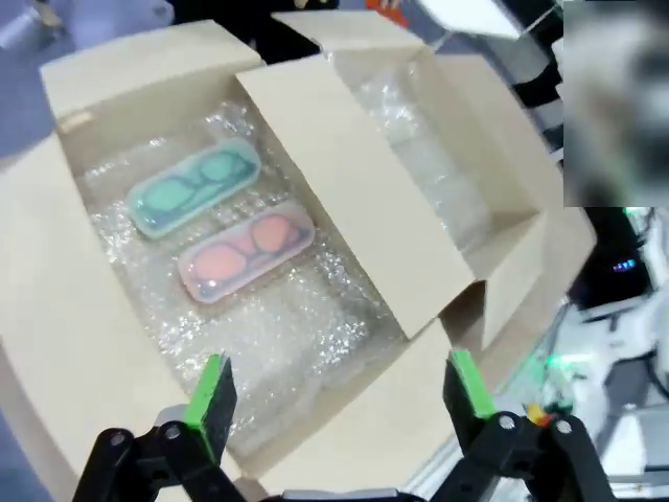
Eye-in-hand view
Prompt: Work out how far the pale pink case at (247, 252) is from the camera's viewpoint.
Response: Close to 423 mm.

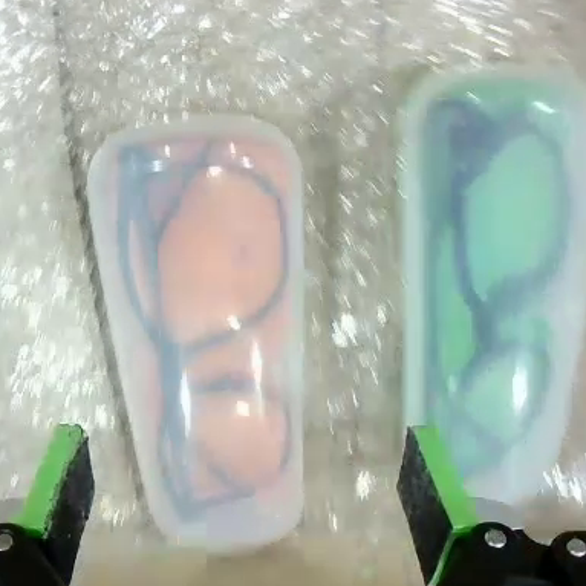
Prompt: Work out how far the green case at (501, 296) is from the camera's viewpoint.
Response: Close to 160 mm.

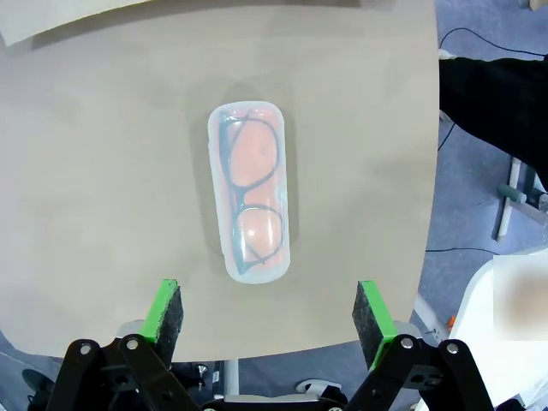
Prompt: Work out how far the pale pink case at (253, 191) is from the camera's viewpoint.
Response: Close to 275 mm.

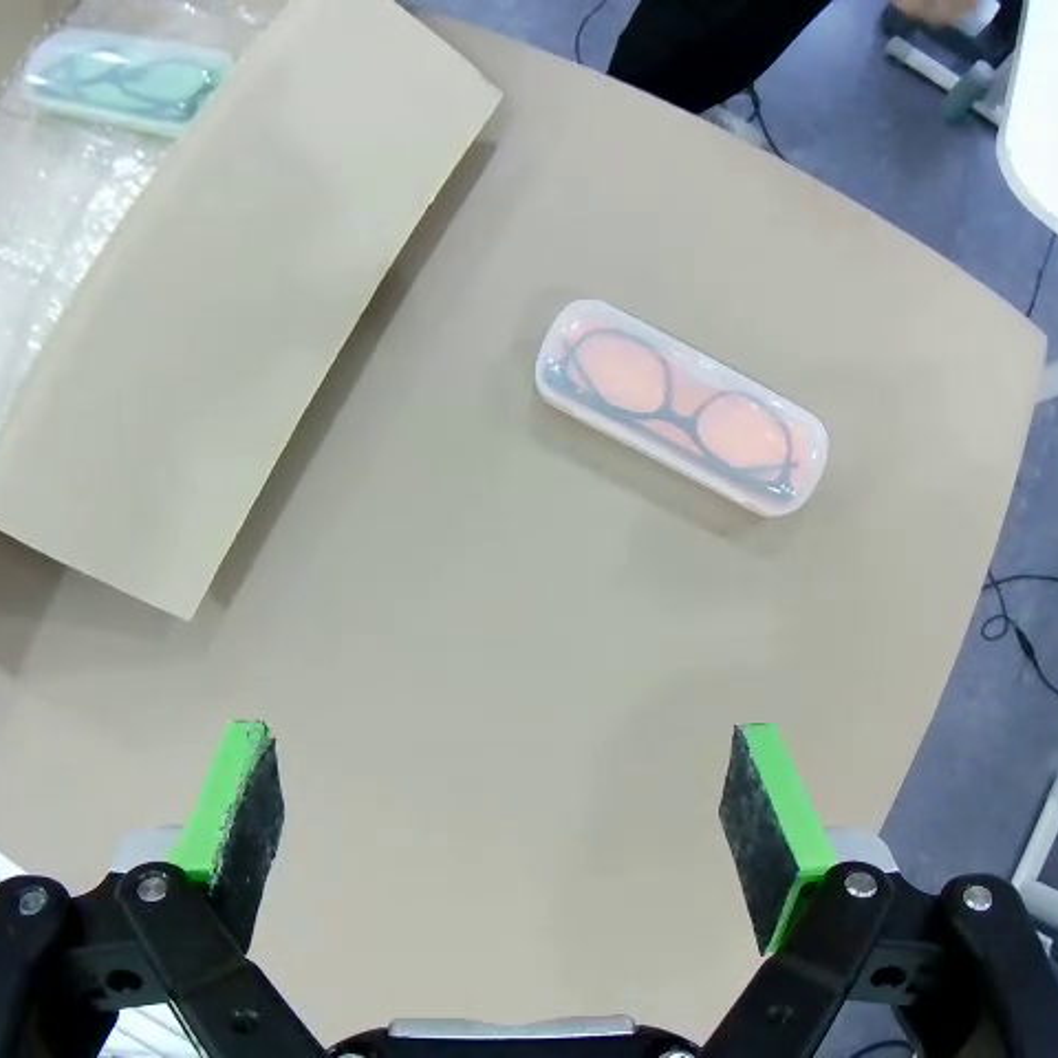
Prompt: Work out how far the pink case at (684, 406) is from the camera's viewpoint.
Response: Close to 422 mm.

